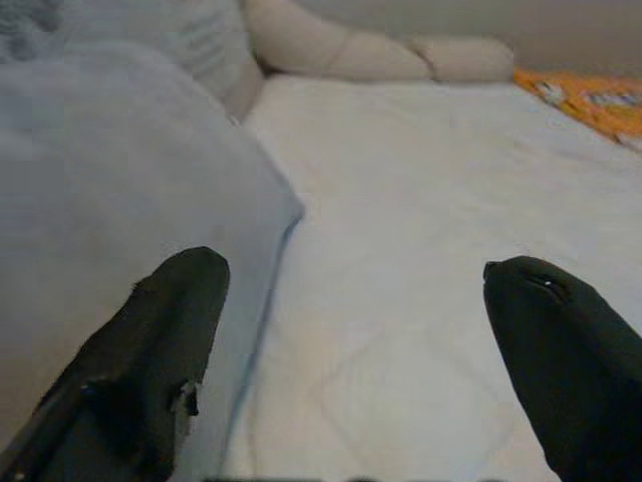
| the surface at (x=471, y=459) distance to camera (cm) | 26.2 |
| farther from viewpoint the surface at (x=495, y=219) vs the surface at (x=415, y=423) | surface at (x=495, y=219) |
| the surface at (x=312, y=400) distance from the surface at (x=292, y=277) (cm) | 13.4 |
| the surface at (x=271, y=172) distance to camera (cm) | 39.7 |
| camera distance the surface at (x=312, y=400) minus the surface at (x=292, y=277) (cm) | -10.6 |
